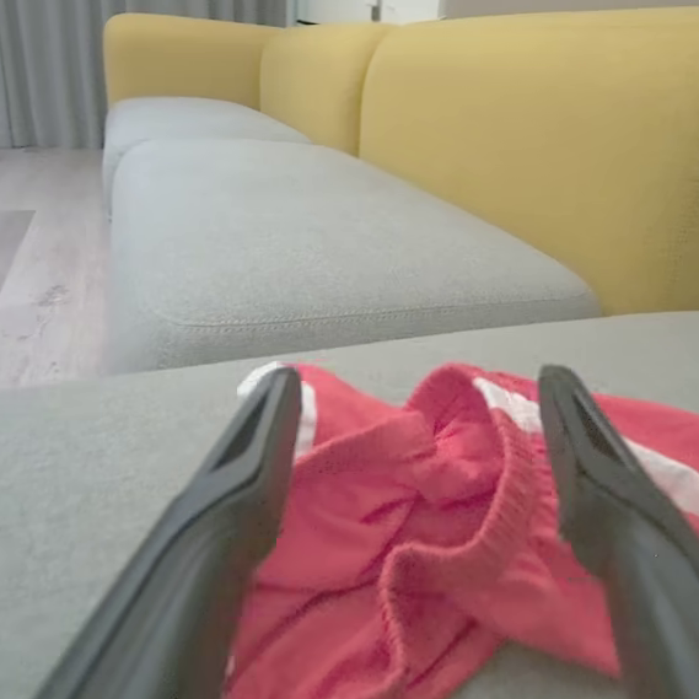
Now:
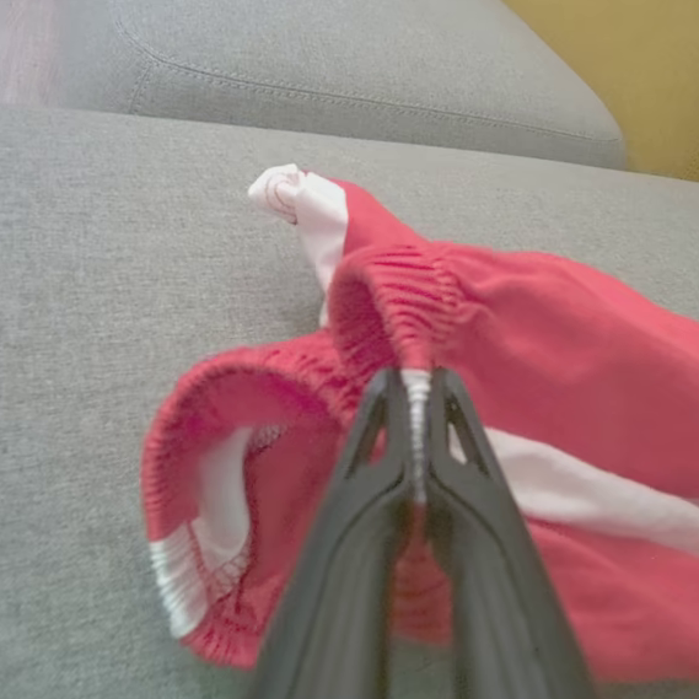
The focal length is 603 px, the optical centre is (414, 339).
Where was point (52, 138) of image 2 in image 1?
[79, 400]
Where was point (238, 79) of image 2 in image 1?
[240, 324]
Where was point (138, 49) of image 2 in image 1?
[158, 320]
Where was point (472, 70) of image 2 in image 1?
[438, 270]
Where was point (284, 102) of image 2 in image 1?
[280, 333]
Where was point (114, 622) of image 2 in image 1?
out of view
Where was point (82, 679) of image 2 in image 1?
out of view
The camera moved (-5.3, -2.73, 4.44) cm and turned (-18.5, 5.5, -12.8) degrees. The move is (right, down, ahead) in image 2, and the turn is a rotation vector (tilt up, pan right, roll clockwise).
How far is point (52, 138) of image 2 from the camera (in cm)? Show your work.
Same point in image 1: (79, 400)
Lens distortion: too large to triangulate
Depth by eye: about 26.2 cm
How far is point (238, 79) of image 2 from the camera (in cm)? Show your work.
Same point in image 1: (240, 324)
Lens distortion: small
With the camera's turn undone = (240, 324) rotated by (18.5, -5.5, 12.8) degrees = (191, 67)
Parallax in x = 191 - 238 = -47 px
Pixels from centre = 191 - 414 = -223 px
Depth = (focal length * move right - pixels from centre * move ahead) / parallax = (603 * (-5.3) - (-223) * 4.44) / (-47) = (-3195.9 - (-990.12)) / (-47) = -2205.78 / (-47) = 46.9 cm
